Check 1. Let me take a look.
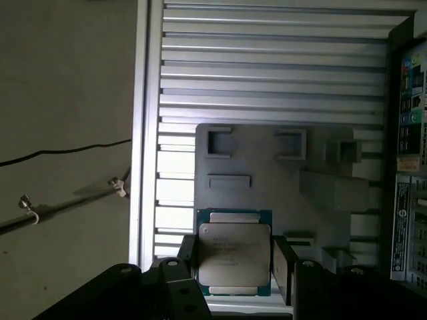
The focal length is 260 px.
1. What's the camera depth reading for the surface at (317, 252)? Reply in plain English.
From the viewpoint of this photo, the surface at (317, 252) is 36.5 cm away.
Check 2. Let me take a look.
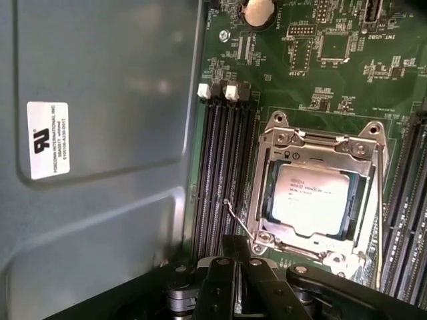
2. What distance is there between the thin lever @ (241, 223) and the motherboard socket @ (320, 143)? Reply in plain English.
The segment joining the thin lever @ (241, 223) and the motherboard socket @ (320, 143) has a length of 7.9 cm.
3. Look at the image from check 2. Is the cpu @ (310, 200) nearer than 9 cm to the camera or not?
No
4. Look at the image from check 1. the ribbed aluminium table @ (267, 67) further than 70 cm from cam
No
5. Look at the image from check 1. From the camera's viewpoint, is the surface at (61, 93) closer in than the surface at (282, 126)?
No
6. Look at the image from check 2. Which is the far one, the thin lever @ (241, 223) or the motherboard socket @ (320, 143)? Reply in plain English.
Comparing the thin lever @ (241, 223) with the motherboard socket @ (320, 143), the object at greater depth is the thin lever.
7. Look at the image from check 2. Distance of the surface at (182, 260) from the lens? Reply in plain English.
From where the picture was taken, the surface at (182, 260) is about 22.0 cm away.
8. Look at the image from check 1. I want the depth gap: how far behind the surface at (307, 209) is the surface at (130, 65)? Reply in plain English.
Compared with the surface at (307, 209), the surface at (130, 65) is farther from the lens by 83.7 cm.
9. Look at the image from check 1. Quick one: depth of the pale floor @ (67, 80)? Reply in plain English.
The z-distance from the camera to the pale floor @ (67, 80) is 120.7 cm.
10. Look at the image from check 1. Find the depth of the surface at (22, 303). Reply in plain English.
Along the camera's viewing axis, the surface at (22, 303) is 125.9 cm out.
